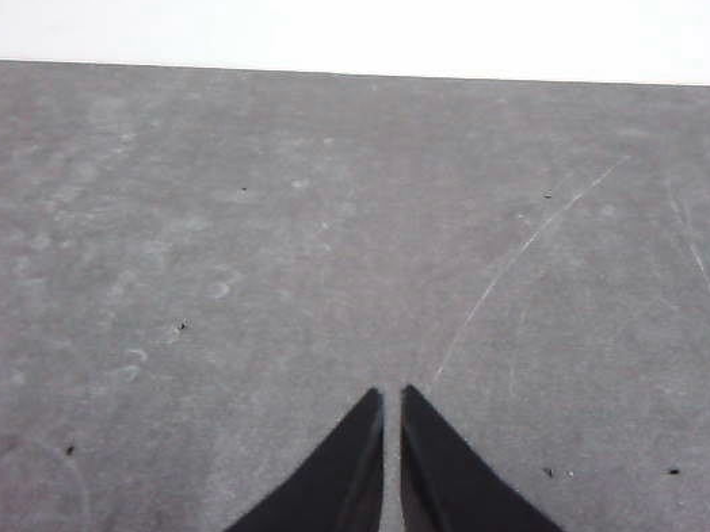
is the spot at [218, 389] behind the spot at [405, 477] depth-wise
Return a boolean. true
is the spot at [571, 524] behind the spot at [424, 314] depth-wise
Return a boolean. false
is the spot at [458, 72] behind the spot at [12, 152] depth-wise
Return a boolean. true
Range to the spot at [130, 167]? 0.481 meters
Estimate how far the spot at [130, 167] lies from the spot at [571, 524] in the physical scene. 0.398 meters
